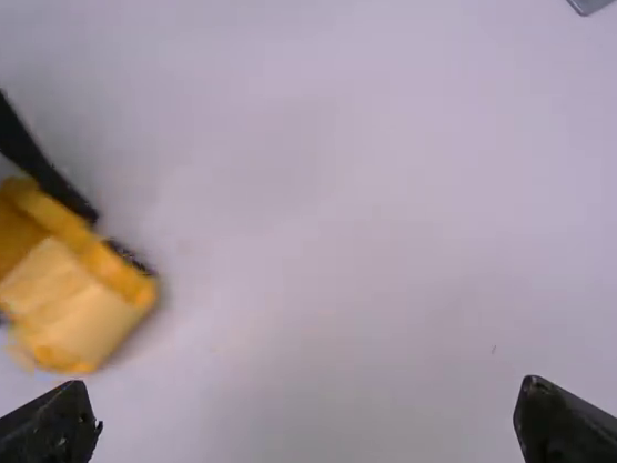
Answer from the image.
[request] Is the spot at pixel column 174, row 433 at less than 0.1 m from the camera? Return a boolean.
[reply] false
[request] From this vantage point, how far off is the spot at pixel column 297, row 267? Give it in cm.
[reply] around 22.7 cm
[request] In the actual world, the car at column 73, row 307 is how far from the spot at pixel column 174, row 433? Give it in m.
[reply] around 0.076 m
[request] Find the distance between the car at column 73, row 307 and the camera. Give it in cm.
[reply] around 18.3 cm
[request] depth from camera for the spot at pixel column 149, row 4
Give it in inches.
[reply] around 10.5 in
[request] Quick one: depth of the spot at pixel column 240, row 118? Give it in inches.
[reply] around 9.8 in
